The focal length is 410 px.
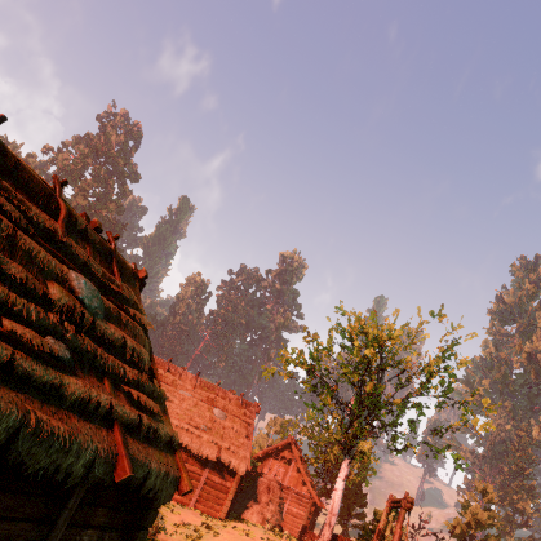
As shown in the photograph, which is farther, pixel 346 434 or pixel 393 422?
pixel 393 422

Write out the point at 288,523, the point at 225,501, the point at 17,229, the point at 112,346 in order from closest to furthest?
the point at 17,229 < the point at 112,346 < the point at 225,501 < the point at 288,523

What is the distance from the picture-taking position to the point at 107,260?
34.4ft

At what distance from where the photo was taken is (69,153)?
76.2 m

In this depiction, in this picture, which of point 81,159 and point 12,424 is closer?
point 12,424

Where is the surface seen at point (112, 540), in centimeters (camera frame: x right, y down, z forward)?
(-294, 505, 699)

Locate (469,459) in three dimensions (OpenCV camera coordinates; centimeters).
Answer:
(3689, 3542, 7411)

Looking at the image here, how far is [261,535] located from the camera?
60.3ft

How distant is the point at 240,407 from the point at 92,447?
24.1 metres

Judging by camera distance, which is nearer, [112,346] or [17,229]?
[17,229]

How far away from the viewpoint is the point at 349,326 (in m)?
26.7

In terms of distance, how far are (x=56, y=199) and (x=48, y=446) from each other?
5.79m

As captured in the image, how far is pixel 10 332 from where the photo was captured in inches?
216

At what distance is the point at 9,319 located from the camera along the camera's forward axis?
5.84 meters

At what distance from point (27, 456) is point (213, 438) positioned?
2145 cm

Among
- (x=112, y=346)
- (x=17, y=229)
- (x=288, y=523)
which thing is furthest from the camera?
(x=288, y=523)

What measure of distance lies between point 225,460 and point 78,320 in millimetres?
19897

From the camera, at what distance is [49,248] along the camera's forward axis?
26.1ft

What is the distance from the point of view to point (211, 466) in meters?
24.0

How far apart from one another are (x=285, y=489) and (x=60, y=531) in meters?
34.5

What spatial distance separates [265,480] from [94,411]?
74.4ft

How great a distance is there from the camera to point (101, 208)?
7352 cm

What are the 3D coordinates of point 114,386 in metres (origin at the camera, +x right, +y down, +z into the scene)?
(-3.01, 2.27, 7.60)
